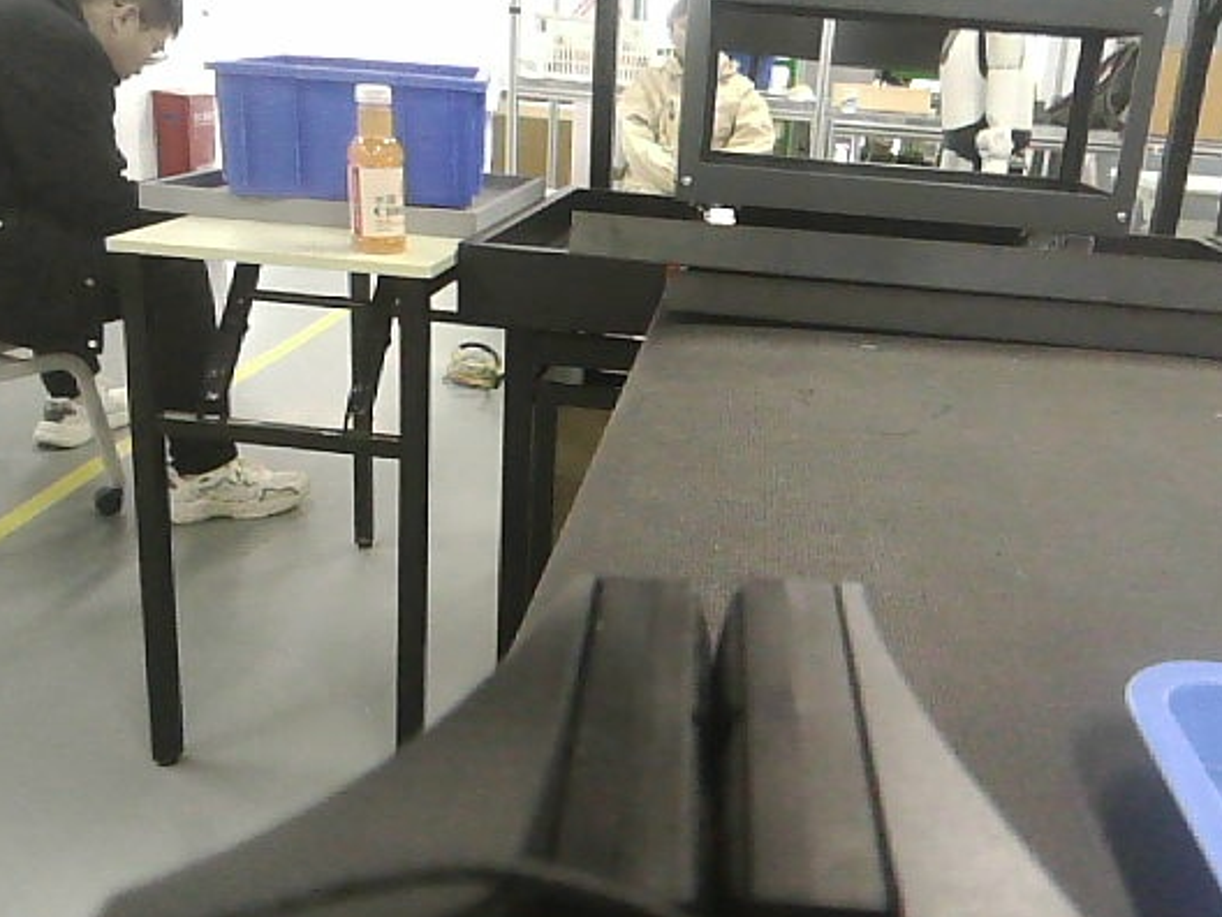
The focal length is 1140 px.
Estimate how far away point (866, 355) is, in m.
0.937
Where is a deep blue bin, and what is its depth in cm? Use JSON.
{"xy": [288, 114], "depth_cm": 142.9}
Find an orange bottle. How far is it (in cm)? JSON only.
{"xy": [376, 156], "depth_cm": 129.8}
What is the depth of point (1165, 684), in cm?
40.6
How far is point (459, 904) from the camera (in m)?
0.065
